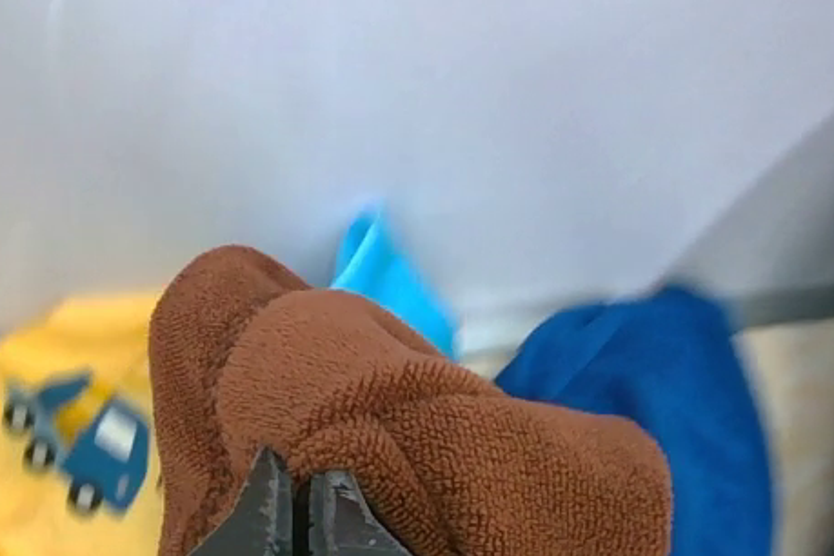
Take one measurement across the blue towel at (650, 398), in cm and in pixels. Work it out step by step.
Real size ~ 15.8 cm
Opposite edges: (580, 308), (770, 553)
Apparent size = sqrt((770 - 580)**2 + (553 - 308)**2) = 310 px
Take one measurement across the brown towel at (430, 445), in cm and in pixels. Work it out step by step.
Real size ~ 10.1 cm
Opposite edges: (155, 407), (666, 478)
Apparent size = sqrt((666 - 155)**2 + (478 - 407)**2) = 516 px
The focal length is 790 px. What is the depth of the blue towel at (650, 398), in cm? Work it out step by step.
Depth = focal length * real size / apparent size = 790 * 15.8 / 310 = 40.3 cm
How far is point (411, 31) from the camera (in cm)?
29.1
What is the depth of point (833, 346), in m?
0.441
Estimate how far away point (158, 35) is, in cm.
27.9
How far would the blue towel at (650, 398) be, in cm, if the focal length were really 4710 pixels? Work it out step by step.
Depth = focal length * real size / apparent size = 4710 * 15.8 / 310 = 240.1 cm
